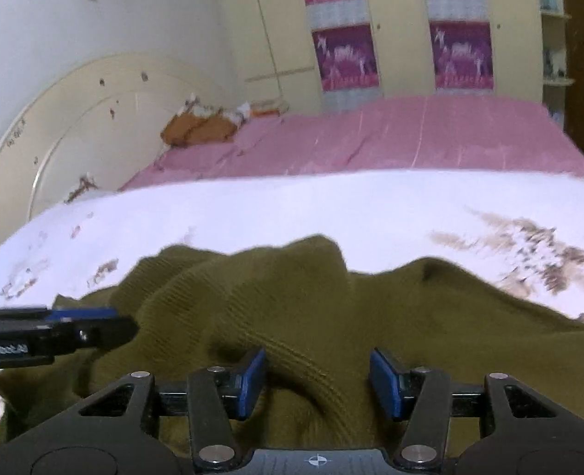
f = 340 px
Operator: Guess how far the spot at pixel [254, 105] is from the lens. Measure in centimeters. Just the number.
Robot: 214.1
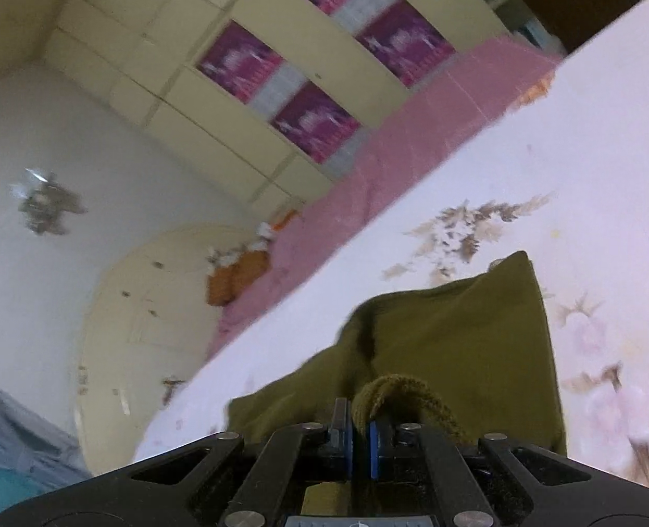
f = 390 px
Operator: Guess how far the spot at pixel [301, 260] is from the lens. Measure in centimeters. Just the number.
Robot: 165.7
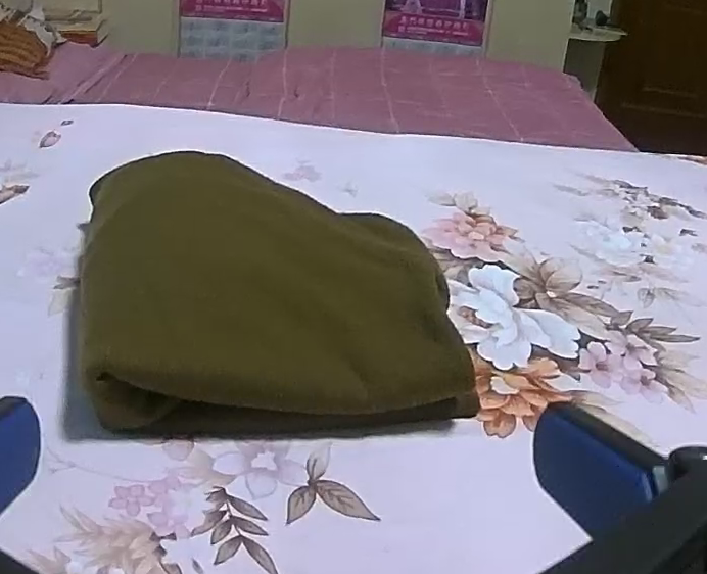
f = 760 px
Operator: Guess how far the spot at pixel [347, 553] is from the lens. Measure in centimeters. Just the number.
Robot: 34.8
